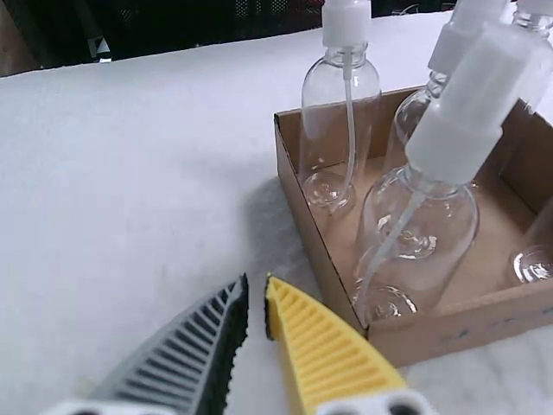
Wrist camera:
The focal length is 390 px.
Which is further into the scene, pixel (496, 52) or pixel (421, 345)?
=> Pixel (421, 345).
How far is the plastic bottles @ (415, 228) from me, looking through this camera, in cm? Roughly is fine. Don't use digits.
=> Sixteen centimetres.
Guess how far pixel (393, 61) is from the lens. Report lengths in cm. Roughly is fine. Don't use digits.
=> Forty-one centimetres.
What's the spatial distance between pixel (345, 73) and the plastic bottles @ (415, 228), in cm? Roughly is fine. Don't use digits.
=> Nine centimetres.
